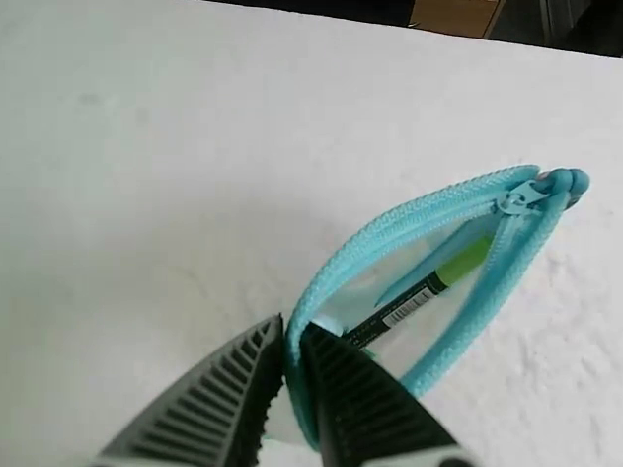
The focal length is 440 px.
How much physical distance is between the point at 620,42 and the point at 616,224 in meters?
1.129

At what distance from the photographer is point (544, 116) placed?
413 millimetres

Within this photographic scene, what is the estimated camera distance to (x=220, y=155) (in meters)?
0.391

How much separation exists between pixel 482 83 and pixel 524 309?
0.219m

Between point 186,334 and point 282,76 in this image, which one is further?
point 282,76

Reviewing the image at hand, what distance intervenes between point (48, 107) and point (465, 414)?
434 mm

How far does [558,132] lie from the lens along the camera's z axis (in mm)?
407

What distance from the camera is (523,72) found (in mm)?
433

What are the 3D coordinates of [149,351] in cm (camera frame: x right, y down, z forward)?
(-11.7, 8.6, 32.3)

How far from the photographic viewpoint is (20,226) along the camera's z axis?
1.185 feet

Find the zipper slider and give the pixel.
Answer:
(522, 194)

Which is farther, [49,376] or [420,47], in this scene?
[420,47]

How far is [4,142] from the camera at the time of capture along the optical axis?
393 millimetres

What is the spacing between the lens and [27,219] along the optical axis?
1.193ft

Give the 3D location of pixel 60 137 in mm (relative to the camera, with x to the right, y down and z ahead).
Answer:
(-222, -85, 396)

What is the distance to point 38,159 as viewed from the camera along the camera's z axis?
38.6 centimetres

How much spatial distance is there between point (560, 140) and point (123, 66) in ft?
1.347

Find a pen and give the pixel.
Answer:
(419, 294)
